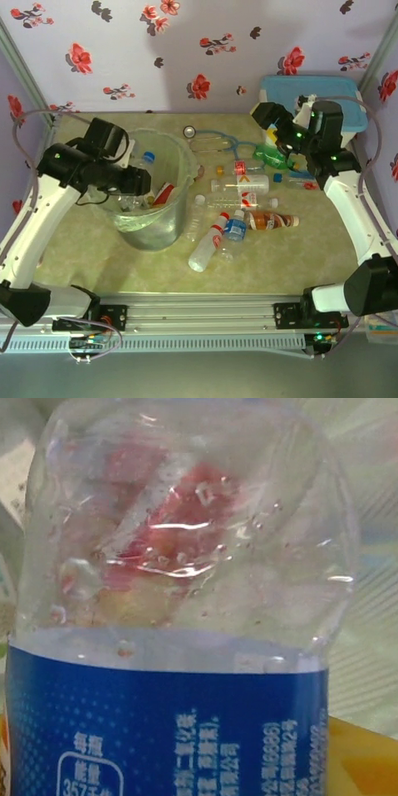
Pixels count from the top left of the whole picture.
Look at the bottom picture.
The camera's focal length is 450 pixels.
Which way and how far, on each of its three axes, should the hand travel to reach the blue-labelled bottle at pixel (171, 576)?
=> right by 0.2 in; up by 1.7 in; back by 0.7 in
